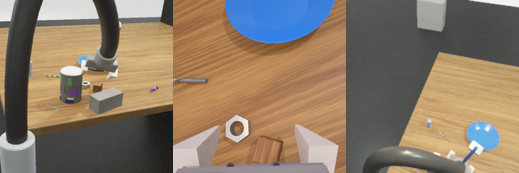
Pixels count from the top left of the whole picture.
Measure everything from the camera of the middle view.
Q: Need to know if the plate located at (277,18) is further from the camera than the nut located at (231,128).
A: yes
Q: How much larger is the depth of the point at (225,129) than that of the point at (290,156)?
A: about 30 mm
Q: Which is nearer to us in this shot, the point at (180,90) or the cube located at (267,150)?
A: the cube located at (267,150)
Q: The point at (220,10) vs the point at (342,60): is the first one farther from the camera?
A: yes
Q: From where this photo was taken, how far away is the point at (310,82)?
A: about 224 mm
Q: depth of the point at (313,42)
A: about 241 mm
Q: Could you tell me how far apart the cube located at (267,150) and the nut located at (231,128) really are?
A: about 64 mm
